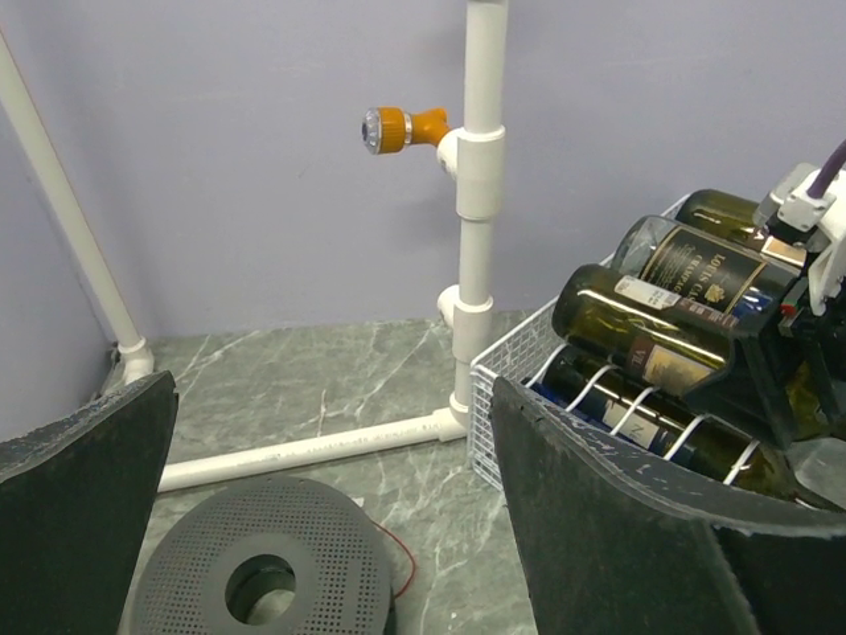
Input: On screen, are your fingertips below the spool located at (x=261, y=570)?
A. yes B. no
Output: B. no
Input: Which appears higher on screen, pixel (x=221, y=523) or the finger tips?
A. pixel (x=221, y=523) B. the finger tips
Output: B. the finger tips
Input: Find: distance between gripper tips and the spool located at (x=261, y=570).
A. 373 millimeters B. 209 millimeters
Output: A. 373 millimeters
